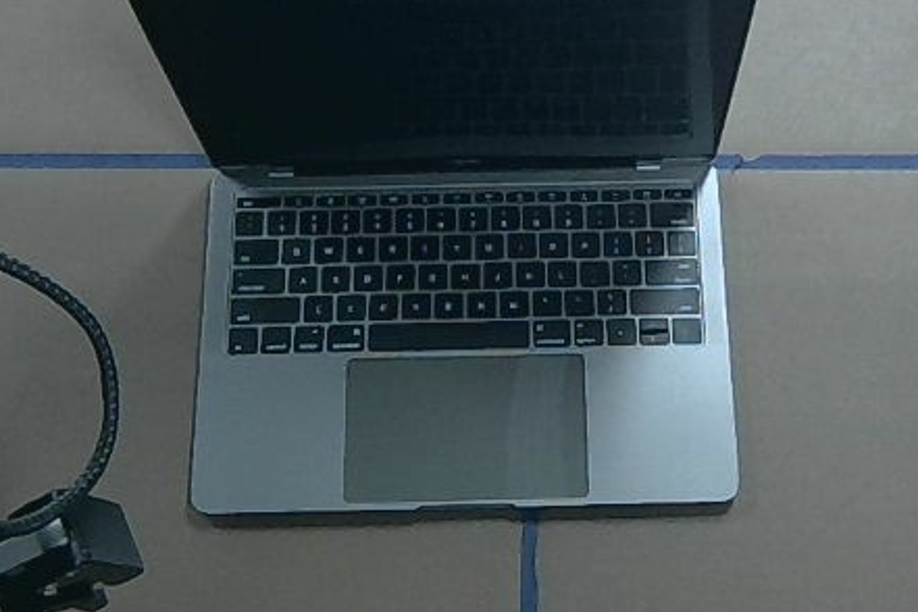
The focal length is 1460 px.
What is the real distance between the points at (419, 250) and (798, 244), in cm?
22.9
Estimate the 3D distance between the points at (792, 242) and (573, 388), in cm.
16.7
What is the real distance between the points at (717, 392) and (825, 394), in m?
0.066
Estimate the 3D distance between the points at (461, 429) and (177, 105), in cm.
27.2
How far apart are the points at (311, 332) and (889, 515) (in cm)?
34.9
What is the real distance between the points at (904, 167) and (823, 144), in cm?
5.2
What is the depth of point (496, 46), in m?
0.903
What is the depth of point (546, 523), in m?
0.820
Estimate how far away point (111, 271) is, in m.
0.866
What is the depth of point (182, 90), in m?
0.900
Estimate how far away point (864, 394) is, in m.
0.849
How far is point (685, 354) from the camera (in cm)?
84.3
